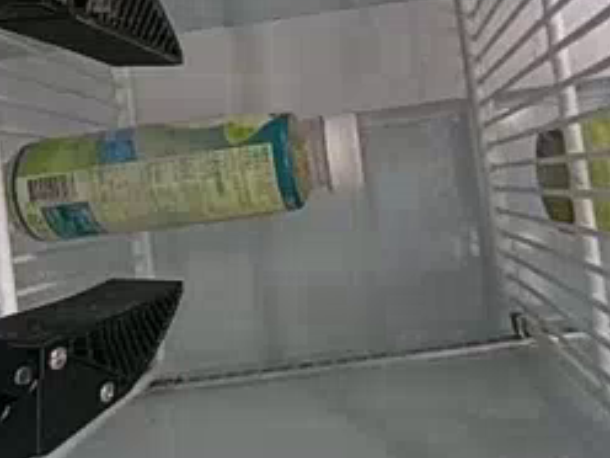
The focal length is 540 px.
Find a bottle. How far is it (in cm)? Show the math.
Pixel: (146, 178)
Edge pixels: (7, 195), (322, 155)
Apparent size = √((322 − 7)² + (195 − 155)²) = 318 px
Physical size ≈ 16.0 cm
Distance = focal length × physical size / apparent size = 540 × 16.0 / 318 = 27.2 cm
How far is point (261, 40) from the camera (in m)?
0.43
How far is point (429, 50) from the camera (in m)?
0.42
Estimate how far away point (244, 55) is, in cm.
42.8
